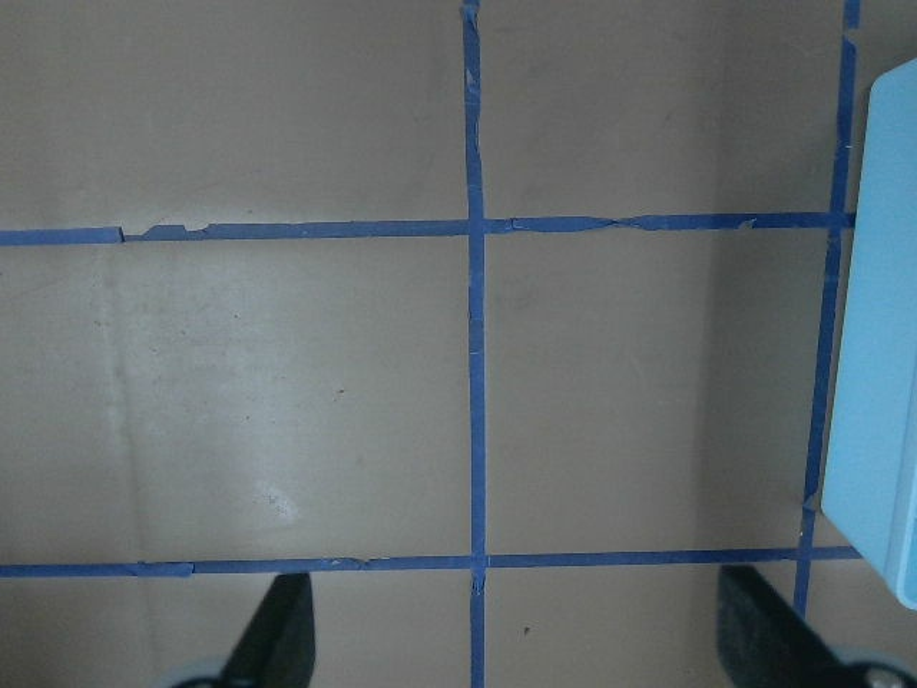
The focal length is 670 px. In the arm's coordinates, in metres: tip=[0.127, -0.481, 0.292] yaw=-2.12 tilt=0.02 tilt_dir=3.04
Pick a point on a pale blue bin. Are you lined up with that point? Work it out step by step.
Pale blue bin: pixel (870, 495)
Going straight down, the gripper lands at: (476, 372)
Error right in the picture ≈ 0.244 m
Error up in the picture ≈ -0.075 m
Picture right, in the arm's axes = (cos(yaw), sin(yaw)) = (cos(-2.12), sin(-2.12)) = (-0.522, -0.853)
Picture up, in the arm's axes = (-sin(yaw), cos(yaw)) = (0.853, -0.522)
Move = error right × picture right + error up × picture up = 0.244 × (-0.522, -0.853) + (-0.075) × (0.853, -0.522) = (-0.191, -0.169) m
Target = tip + move = (0.127, -0.481) + (-0.191, -0.169) = (-0.064, -0.650) m
Distance to move = √((-0.191)² + (-0.169)²) = 0.255 m
Lined up (within 0.02 m)? 0.255 ≥ 0.02, so no
